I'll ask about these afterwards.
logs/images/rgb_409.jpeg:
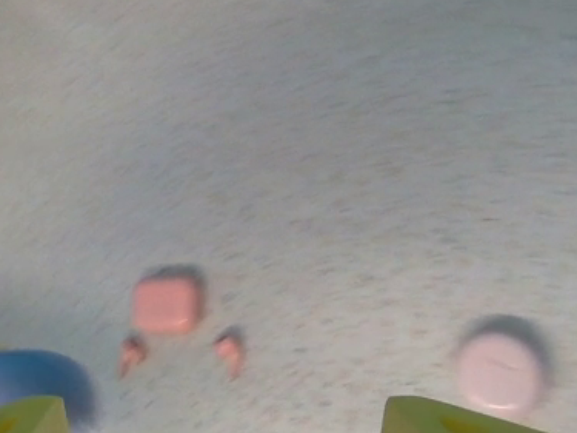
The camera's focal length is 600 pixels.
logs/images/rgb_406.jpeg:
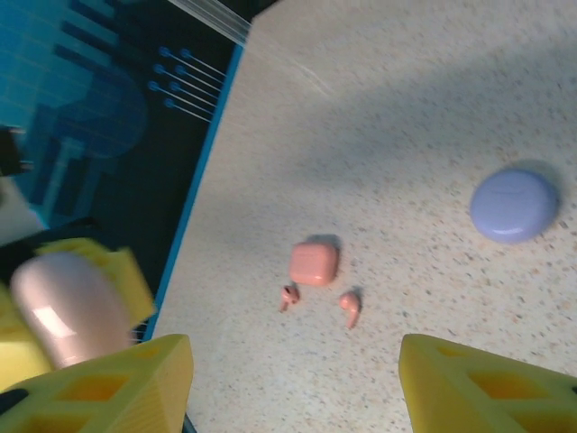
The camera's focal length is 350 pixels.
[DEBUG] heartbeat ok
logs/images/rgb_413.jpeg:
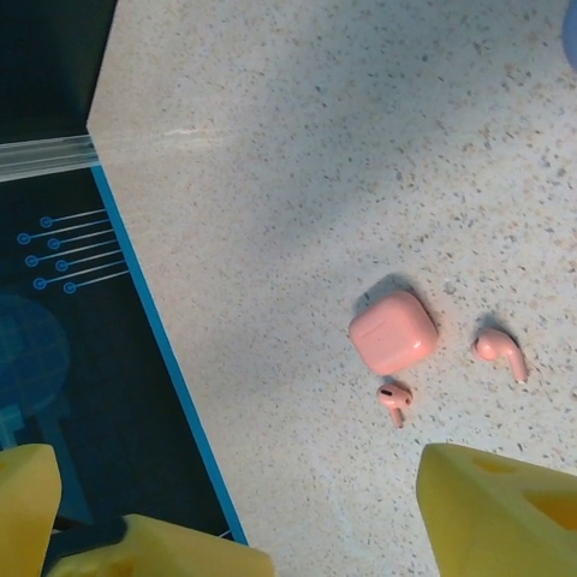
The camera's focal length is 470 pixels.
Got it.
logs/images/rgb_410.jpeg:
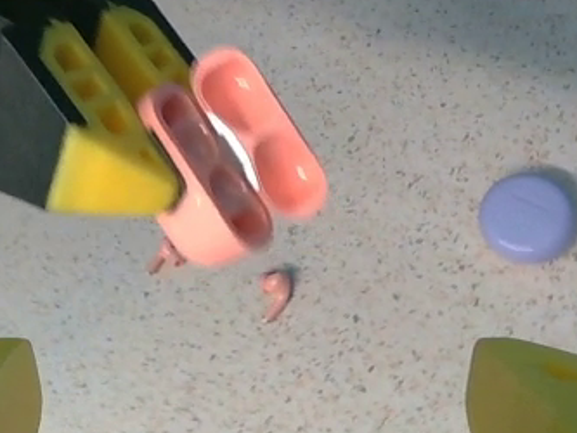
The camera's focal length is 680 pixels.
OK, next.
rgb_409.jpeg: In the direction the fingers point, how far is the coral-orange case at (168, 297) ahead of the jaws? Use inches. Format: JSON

{"answer_in": 12.4}

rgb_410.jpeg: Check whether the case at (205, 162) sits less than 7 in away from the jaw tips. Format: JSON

{"answer": true}

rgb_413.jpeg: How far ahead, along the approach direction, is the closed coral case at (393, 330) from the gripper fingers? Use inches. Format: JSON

{"answer_in": 7.0}

